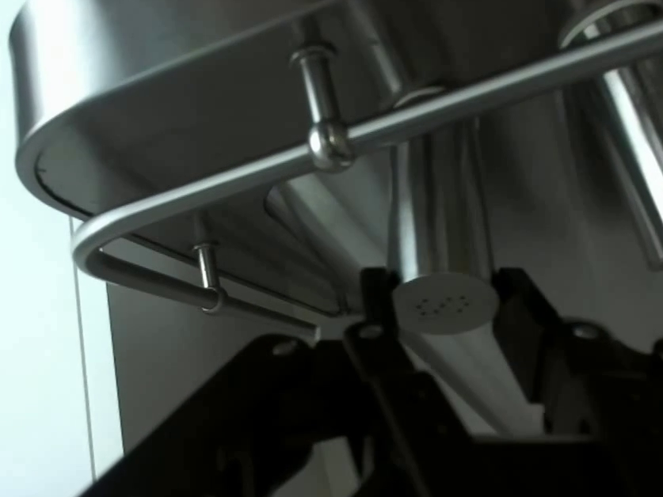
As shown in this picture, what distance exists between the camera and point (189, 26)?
0.17 metres

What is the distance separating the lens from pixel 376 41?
0.17m

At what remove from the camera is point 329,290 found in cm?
50.9

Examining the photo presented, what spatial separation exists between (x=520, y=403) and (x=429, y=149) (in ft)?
0.48

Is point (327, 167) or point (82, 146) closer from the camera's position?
point (327, 167)

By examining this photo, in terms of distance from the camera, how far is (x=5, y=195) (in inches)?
15.32

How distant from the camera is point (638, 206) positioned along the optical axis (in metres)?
0.17

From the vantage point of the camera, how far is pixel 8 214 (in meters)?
0.38

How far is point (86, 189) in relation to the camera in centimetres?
22.1

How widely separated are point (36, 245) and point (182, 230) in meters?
0.14

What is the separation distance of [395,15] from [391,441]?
0.399 ft

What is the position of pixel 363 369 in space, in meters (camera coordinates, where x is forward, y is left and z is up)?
(0.111, -0.006, -0.023)

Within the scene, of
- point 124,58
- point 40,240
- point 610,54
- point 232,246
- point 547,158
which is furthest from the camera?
point 40,240

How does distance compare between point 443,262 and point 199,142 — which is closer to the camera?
point 443,262

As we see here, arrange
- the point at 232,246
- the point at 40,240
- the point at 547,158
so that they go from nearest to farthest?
the point at 547,158
the point at 232,246
the point at 40,240

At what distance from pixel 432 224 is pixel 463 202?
13 millimetres

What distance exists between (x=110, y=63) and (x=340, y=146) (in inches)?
2.89

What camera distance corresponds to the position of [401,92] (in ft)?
0.67

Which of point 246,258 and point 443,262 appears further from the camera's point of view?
point 246,258

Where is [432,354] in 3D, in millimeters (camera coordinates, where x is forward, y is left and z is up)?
(267, -46, -49)

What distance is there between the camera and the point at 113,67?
6.72 inches

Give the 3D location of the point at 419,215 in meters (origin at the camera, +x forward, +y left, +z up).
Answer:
(0.162, -0.025, 0.009)

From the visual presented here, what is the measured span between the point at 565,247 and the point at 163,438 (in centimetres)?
21.0
